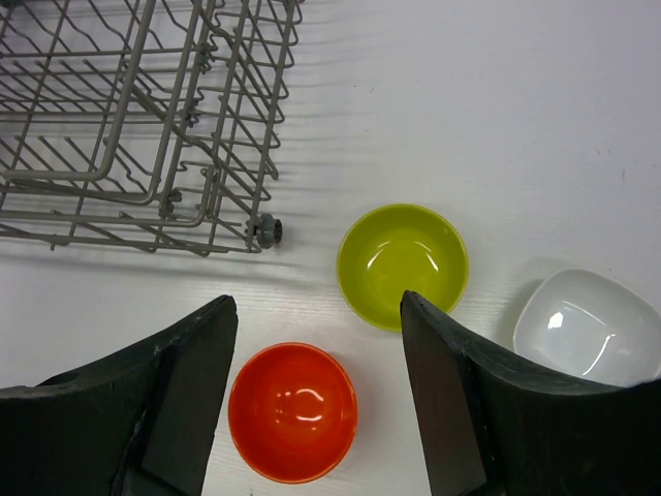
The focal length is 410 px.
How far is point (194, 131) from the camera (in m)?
0.461
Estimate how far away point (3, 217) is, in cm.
48.2
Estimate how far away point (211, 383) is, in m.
0.117
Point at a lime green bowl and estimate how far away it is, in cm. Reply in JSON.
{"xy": [402, 264], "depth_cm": 39.7}
